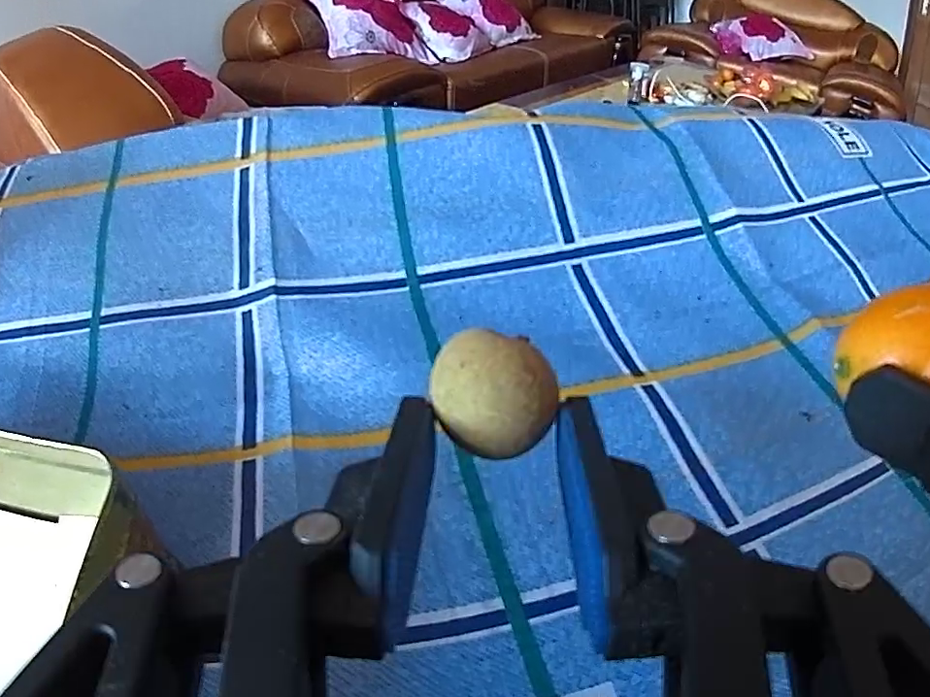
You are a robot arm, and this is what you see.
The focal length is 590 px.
The small tan fruit at (492, 383) is placed, relative to the blue checked cloth at (217, 305), to the right in this shot.
toward the blue checked cloth at (217, 305), the camera-relative depth direction for the small tan fruit at (492, 383): farther
